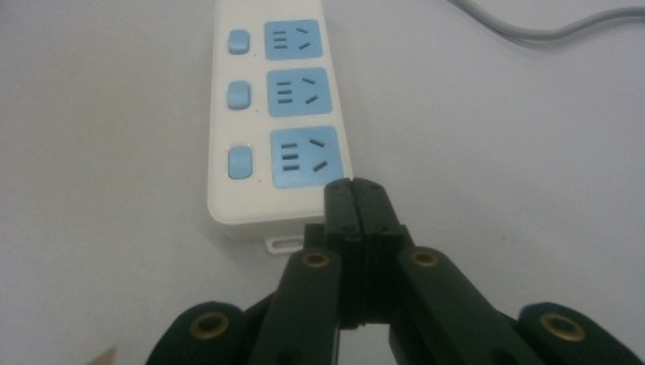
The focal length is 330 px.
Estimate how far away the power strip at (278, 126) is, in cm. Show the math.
Physical size ≈ 6.9 cm
Endpoints: (212, 126), (343, 126)
Size in the image = 343 - 212 = 131 px
Distance = focal length × physical size / size in the image = 330 × 6.9 / 131 = 17.4 cm
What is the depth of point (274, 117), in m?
0.18
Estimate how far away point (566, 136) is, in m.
0.21
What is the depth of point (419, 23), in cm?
25.6
